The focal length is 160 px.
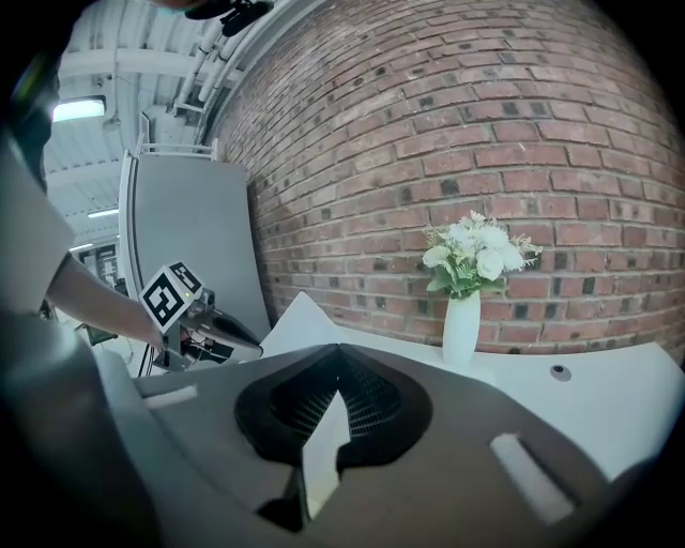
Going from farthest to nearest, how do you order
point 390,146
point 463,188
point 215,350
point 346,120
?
1. point 346,120
2. point 390,146
3. point 463,188
4. point 215,350

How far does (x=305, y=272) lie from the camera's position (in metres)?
0.638

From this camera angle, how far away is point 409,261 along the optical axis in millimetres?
398

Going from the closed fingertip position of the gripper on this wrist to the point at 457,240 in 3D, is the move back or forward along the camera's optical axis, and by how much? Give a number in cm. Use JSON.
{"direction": "forward", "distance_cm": 9.2}

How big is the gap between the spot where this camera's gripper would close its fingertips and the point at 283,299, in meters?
0.738

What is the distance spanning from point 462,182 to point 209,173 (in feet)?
2.961

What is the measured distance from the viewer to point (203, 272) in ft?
1.756

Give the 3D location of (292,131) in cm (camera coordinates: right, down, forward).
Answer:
(-20.1, -56.4, 53.3)

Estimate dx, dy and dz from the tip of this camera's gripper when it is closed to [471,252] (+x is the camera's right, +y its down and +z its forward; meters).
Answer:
(0.194, -0.076, 0.088)

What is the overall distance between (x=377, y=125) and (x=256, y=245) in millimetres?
800

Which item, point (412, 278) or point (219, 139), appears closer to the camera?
point (412, 278)

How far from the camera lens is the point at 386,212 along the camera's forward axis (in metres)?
0.405

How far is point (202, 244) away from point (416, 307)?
801 mm

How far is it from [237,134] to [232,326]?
131.0cm

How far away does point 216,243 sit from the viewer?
0.581 meters

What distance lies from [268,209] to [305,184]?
27.7 cm

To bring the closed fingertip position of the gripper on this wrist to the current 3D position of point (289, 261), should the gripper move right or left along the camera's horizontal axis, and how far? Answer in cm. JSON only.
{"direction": "left", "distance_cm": 22.0}

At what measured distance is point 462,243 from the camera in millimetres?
197

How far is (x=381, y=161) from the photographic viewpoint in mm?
379

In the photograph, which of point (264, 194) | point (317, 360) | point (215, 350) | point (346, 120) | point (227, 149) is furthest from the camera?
point (227, 149)

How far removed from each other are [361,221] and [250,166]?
775 millimetres

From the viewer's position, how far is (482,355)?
30.1 centimetres

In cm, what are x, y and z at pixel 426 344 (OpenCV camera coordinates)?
(24.5, 22.0, 40.8)

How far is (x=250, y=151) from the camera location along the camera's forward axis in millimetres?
732

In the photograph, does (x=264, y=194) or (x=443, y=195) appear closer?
(x=443, y=195)

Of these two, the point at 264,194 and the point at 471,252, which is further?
the point at 264,194

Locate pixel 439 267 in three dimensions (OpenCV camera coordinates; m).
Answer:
(0.170, -0.001, 0.256)
